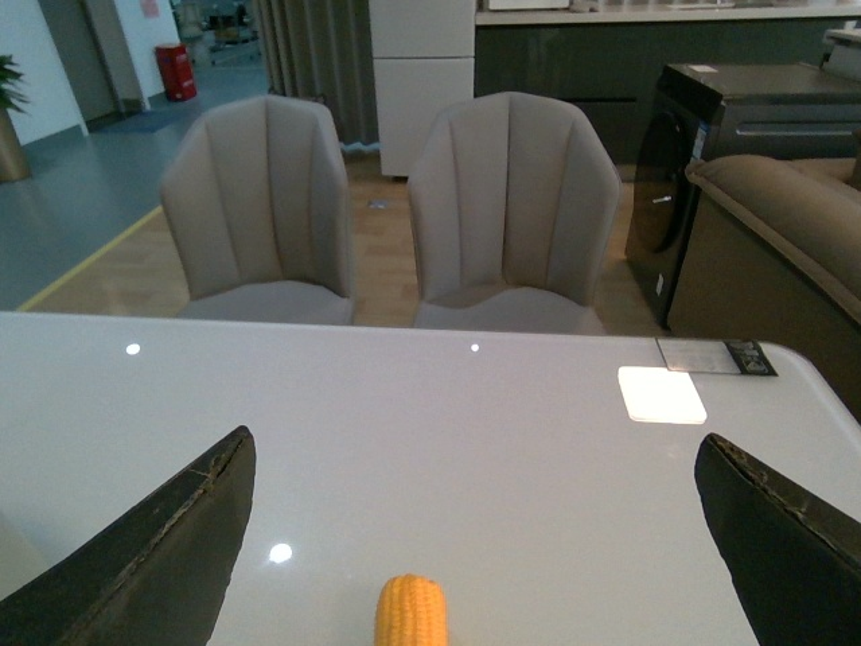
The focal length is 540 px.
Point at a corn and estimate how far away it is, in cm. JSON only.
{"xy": [410, 613], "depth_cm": 35.8}
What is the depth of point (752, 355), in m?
0.705
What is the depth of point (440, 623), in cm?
36.1
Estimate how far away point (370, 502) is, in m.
0.518
